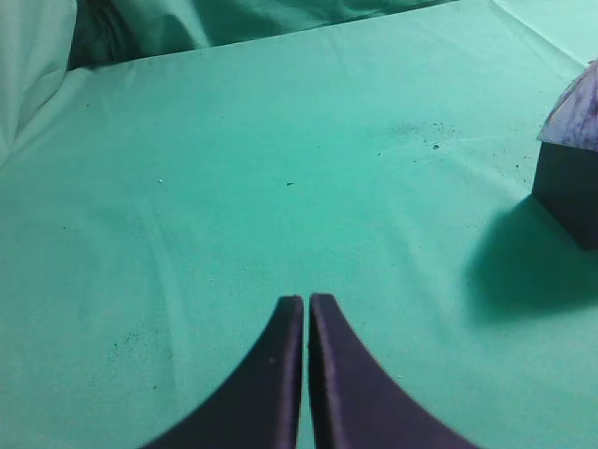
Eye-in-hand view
Q: Would you say point column 75, row 74 or the spot at column 578, row 112 is farther from the camera? Reply in plain English.
A: Point column 75, row 74 is more distant.
Q: Is point column 374, row 131 nearer than 0.28 m to the camera or not? Answer yes or no.
A: no
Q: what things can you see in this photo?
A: a green cloth-like surface, two dark gripper fingers, and a dark boxy object with something crinkly and purplish-grey on top at the right edge.
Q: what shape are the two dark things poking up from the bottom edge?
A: long, thin and tapered
Q: How far away from the viewer does the spot at column 570, row 192 sit? Reply in plain English.
A: I'd say 0.290 m.
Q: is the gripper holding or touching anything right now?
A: no, the gripper doesn't seem to be holding anything.
Q: Which has the larger distance to the camera, point column 238, row 144 or point column 356, row 56? Reply in plain English.
A: My answer is point column 356, row 56.
